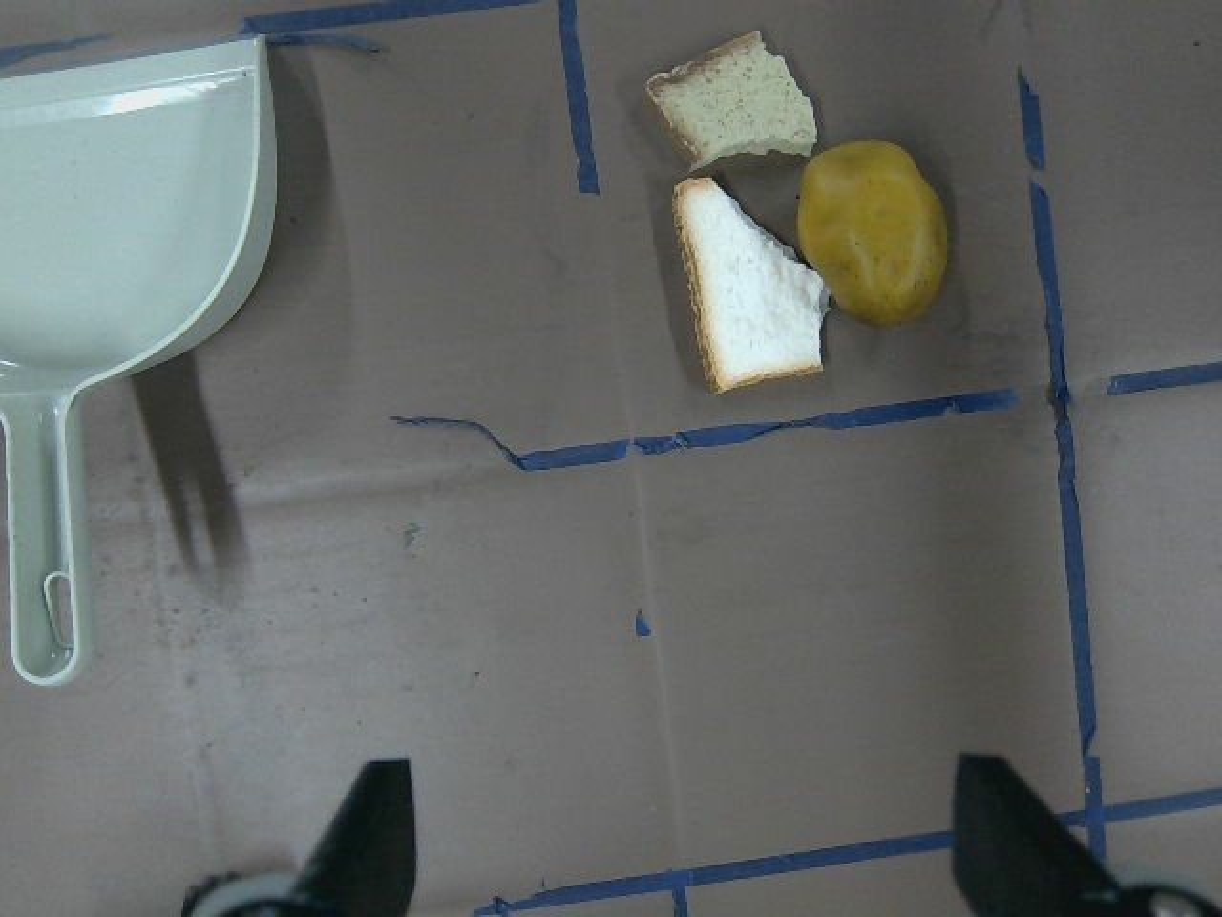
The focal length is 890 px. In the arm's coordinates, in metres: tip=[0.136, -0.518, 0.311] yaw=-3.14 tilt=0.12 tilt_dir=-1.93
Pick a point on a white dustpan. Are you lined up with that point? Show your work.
White dustpan: pixel (138, 163)
Spot straight below the gripper: (616, 566)
Error right in the image ≈ -0.239 m
Error up in the image ≈ 0.213 m
Image right, in the arm's axes = (cos(yaw), sin(yaw)) = (cos(-3.14), sin(-3.14)) = (-1.000, -0.002)
Image up, in the arm's axes = (-sin(yaw), cos(yaw)) = (0.002, -1.000)
Move = error right × image right + error up × image up = -0.239 × (-1.000, -0.002) + 0.213 × (0.002, -1.000) = (0.239, -0.213) m
Target = tip + move = (0.136, -0.518) + (0.239, -0.213) = (0.375, -0.731) m
Length of the move = √(0.239² + (-0.213)²) = 0.320 m
Lined up (within 0.02 m)? 0.320 ≥ 0.02, so no
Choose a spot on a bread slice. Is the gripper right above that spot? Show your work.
Bread slice: pixel (757, 300)
Spot straight below the gripper: (616, 566)
Error right in the image ≈ 0.074 m
Error up in the image ≈ 0.138 m
Image right, in the arm's axes = (cos(yaw), sin(yaw)) = (cos(-3.14), sin(-3.14)) = (-1.000, -0.002)
Image up, in the arm's axes = (-sin(yaw), cos(yaw)) = (0.002, -1.000)
Move = error right × image right + error up × image up = 0.074 × (-1.000, -0.002) + 0.138 × (0.002, -1.000) = (-0.074, -0.138) m
Target = tip + move = (0.136, -0.518) + (-0.074, -0.138) = (0.062, -0.656) m
Length of the move = √((-0.074)² + (-0.138)²) = 0.157 m
Lined up (within 0.02 m)? 0.157 ≥ 0.02, so no
